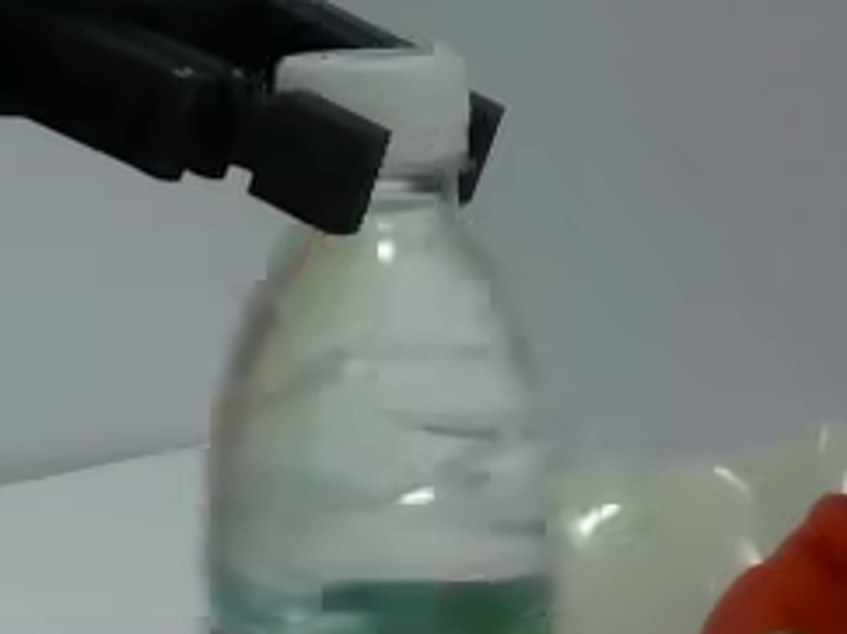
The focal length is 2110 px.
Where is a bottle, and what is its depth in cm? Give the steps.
Pixel: (372, 460)
Endpoints: (211, 558), (547, 558)
Size in pixels = 547 - 211 = 336 px
Actual size ≈ 5.9 cm
Distance = focal length × actual size / size in pixels = 2110 × 5.9 / 336 = 37.1 cm
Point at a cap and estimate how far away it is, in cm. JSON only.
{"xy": [414, 92], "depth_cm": 37.3}
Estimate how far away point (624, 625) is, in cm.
58.8
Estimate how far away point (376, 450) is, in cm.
36.7
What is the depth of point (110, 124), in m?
0.38
